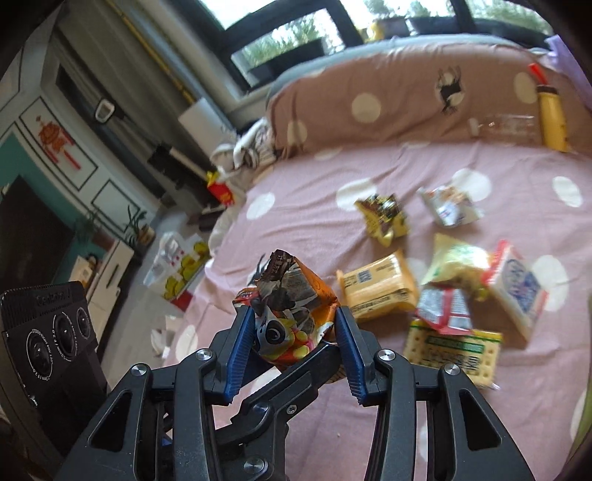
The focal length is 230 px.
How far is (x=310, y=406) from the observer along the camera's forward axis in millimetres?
208

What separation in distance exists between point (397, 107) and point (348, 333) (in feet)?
1.627

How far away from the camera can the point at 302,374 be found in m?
0.093

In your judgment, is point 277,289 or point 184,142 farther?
point 184,142

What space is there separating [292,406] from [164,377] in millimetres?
52

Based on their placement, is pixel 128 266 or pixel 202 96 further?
pixel 128 266

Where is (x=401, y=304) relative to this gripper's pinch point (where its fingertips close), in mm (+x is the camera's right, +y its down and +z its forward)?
(109, 16, 83)

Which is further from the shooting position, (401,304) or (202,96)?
(202,96)

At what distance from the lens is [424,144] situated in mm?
360

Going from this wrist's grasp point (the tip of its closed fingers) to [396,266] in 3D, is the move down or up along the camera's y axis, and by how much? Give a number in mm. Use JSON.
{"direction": "up", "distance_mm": 22}

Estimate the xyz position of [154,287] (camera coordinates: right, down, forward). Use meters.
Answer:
(-0.557, 0.137, 0.785)

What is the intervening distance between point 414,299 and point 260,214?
0.333 m

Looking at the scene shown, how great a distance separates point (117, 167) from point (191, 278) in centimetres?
188.9

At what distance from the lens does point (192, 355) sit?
7.5 cm

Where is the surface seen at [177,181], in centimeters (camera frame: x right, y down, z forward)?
(-65.9, -40.4, 112.8)

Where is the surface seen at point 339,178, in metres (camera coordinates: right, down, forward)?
(0.083, -0.139, 0.405)

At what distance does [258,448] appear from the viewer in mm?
56

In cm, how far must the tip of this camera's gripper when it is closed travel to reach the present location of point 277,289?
1.9

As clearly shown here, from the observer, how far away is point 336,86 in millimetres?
412

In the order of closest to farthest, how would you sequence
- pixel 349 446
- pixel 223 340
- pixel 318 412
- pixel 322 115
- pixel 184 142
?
pixel 223 340
pixel 349 446
pixel 318 412
pixel 322 115
pixel 184 142

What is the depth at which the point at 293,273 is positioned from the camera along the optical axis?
139mm

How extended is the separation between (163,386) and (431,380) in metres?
0.100

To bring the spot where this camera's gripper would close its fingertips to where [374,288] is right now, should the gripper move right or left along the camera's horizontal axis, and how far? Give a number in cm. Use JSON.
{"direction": "right", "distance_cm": 8.5}

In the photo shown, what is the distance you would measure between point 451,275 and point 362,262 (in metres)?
0.121

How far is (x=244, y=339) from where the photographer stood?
0.319ft

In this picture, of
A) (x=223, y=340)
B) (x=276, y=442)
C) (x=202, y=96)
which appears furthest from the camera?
(x=202, y=96)

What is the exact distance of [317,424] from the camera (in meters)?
0.192
